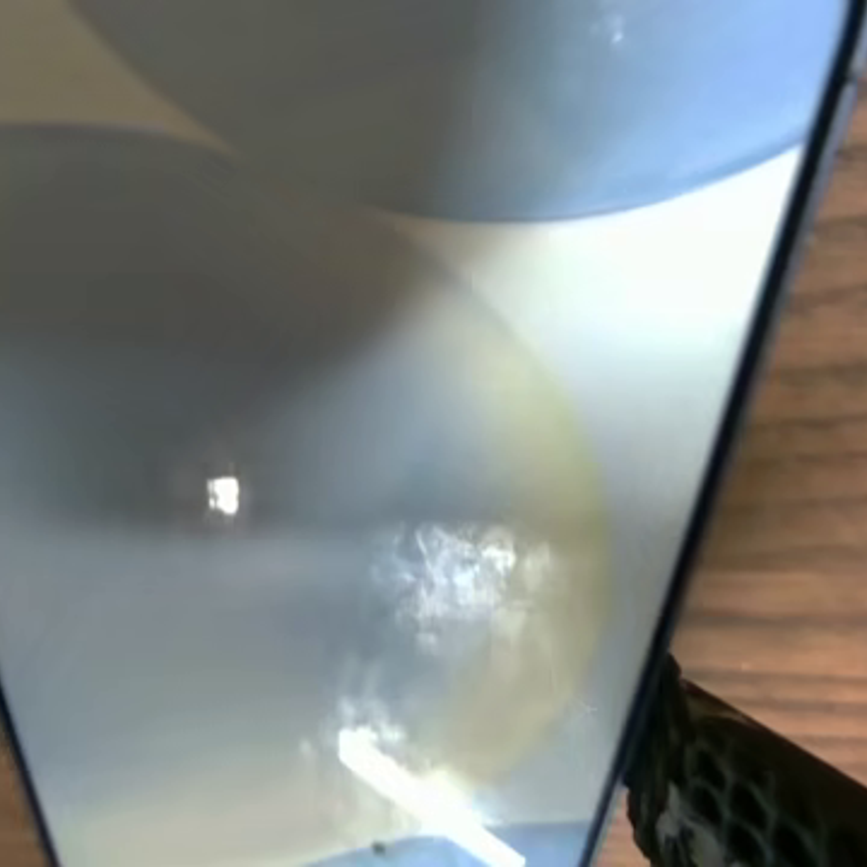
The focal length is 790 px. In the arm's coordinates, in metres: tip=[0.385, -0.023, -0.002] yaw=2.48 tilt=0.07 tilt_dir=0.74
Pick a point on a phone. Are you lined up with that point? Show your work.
Phone: at (326, 263)
Going straight down, the gripper lands at: (311, 711)
Offset right in the picture ≈ 0.001 m
Offset up in the picture ≈ 0.056 m
Picture right, in the arm's axes = (cos(yaw), sin(yaw)) = (cos(2.48), sin(2.48)) = (-0.789, 0.614)
Picture up, in the arm's axes = (-sin(yaw), cos(yaw)) = (-0.614, -0.789)
Move = offset right × picture right + offset up × picture up = 0.001 × (-0.789, 0.614) + 0.056 × (-0.614, -0.789) = (-0.035, -0.044) m
New position = tip + move = (0.385, -0.023) + (-0.035, -0.044) = (0.350, -0.067) m
Length of the move = √((-0.035)² + (-0.044)²) = 0.056 m
Lined up (within 0.02 m)? 0.056 ≥ 0.02, so no
